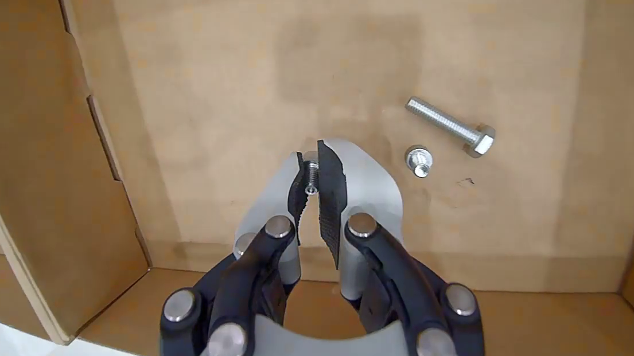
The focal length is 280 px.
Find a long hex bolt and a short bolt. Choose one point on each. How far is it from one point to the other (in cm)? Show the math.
Long hex bolt: at (451, 127), depth ≈ 12.1 cm
Short bolt: at (417, 161), depth ≈ 13.2 cm
Offset across the image ≈ 2.0 cm
Depth offset = 13.2 − 12.1 = 1.1 cm
Straight-line distance = √(offset across the image² + depth offset²) = √(2.0² + 1.1²) = 2.3 cm
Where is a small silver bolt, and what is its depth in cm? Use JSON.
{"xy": [311, 176], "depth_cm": 12.3}
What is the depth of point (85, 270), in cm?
16.2
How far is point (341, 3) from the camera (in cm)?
12.2
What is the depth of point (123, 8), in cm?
14.4
